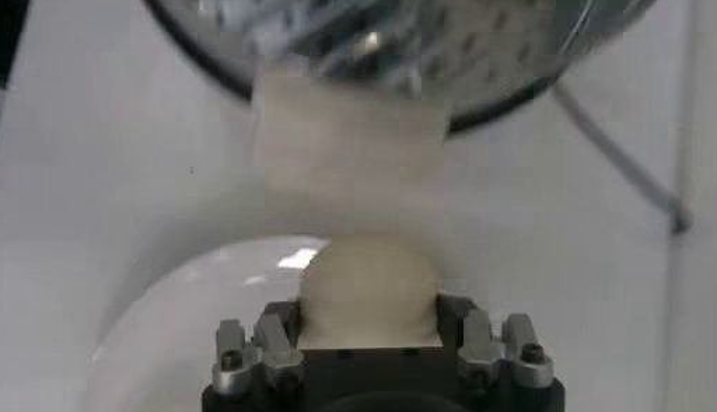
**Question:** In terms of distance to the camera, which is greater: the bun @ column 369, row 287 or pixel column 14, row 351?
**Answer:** pixel column 14, row 351

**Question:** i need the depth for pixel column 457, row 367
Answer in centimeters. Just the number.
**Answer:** 15.0

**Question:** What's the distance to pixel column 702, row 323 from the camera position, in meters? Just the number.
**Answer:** 0.421

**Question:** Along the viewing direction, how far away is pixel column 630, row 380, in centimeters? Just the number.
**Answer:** 41.0

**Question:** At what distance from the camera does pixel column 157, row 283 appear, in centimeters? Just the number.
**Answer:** 36.6

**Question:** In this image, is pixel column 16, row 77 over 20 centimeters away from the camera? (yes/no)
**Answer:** yes

